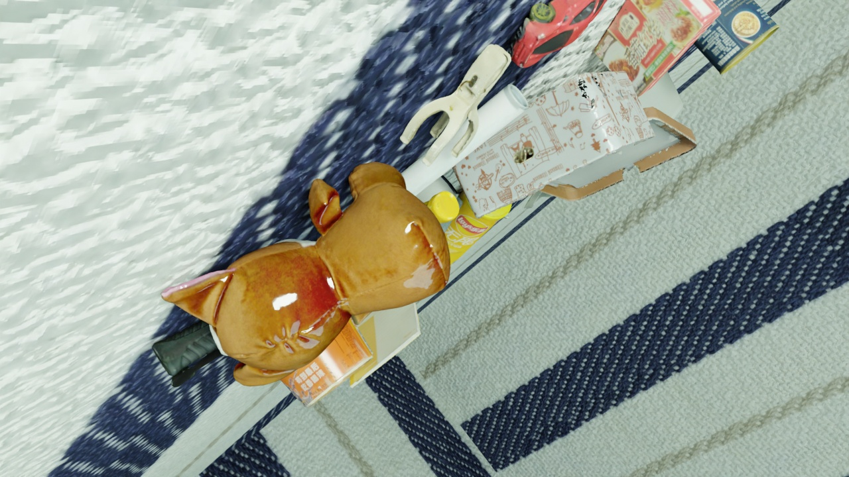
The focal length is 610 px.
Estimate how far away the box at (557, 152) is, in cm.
67.9
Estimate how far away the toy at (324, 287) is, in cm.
47.0
